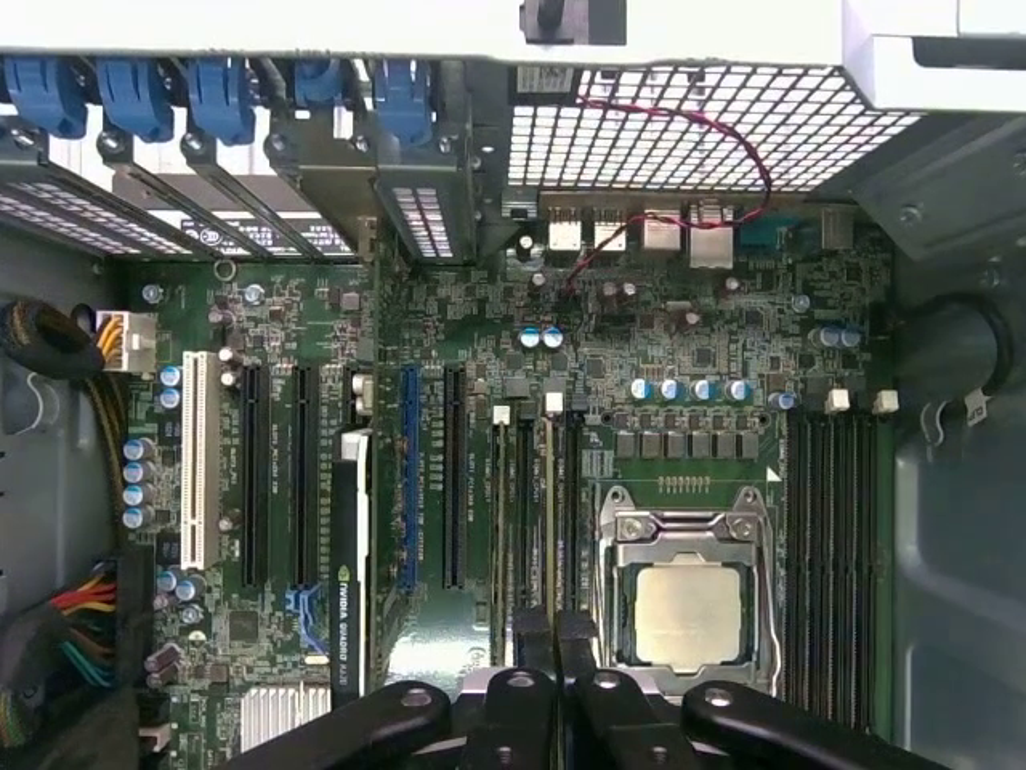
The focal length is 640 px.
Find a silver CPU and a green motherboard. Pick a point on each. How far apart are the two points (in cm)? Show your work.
Silver CPU: at (691, 618), depth ≈ 25.8 cm
Green motherboard: at (674, 320), depth ≈ 26.7 cm
Offset across the image ≈ 12.3 cm
Depth offset = 26.7 − 25.8 = 0.9 cm
Total distance = √(offset across the image² + depth offset²) = √(12.3² + 0.9²) = 12.3 cm
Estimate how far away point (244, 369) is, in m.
0.253
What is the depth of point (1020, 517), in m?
0.207
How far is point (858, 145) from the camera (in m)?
0.190
